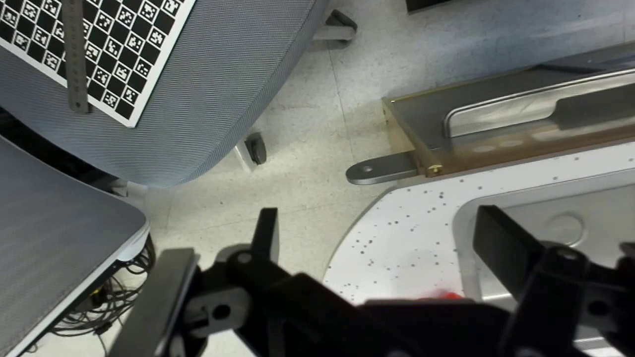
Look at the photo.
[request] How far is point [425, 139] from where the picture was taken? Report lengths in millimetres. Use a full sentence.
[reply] From the viewpoint of this photo, point [425, 139] is 440 millimetres away.
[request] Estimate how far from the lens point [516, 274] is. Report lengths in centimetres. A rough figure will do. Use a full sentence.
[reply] The distance from the camera to point [516, 274] is 12 centimetres.
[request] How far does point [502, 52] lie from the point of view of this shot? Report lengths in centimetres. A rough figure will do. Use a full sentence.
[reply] Relative to the camera, point [502, 52] sits at a depth of 79 centimetres.
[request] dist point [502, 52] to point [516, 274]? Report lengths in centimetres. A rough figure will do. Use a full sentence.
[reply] The actual distance between point [502, 52] and point [516, 274] is close to 80 centimetres.
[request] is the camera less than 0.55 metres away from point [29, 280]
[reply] Yes.
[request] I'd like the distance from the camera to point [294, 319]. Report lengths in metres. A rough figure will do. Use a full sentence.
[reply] Point [294, 319] appears at a camera distance of 0.09 metres.
